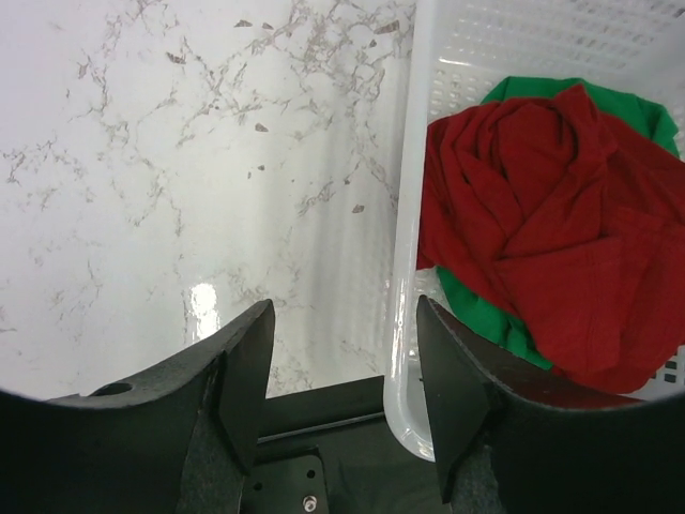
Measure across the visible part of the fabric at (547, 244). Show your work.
True span ≈ 17.5 cm
Opposite edges: (500, 309), (632, 130)
Span in the image = √((632 - 500)² + (309 - 130)²) = 222 px
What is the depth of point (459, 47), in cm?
37.7
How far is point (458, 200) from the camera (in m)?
0.300
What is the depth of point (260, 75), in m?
0.349
